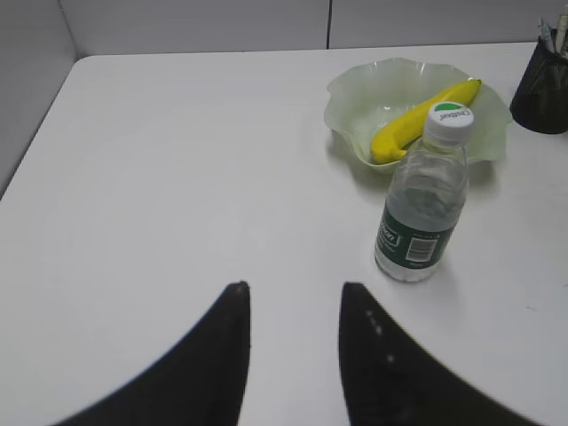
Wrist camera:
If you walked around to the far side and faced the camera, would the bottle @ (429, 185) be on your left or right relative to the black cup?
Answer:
right
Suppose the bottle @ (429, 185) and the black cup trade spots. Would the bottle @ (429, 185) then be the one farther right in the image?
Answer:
yes
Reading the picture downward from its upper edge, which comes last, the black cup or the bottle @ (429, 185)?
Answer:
the bottle
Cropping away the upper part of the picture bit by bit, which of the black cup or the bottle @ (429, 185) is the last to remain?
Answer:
the bottle
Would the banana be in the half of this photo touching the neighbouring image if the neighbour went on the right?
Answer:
yes
